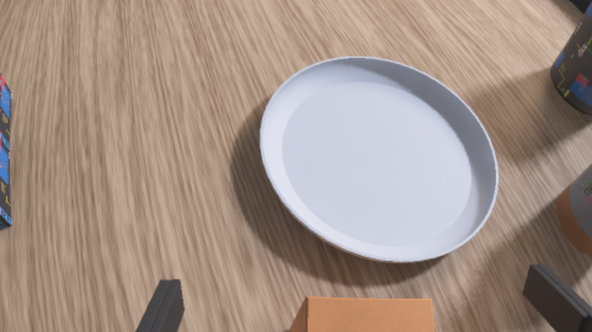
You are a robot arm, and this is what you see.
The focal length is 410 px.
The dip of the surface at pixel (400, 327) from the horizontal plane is 0°.
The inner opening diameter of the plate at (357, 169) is 0.142 meters.
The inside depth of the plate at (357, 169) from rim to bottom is 0.012 meters.
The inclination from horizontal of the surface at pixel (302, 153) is 0°.
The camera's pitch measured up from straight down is 34°.
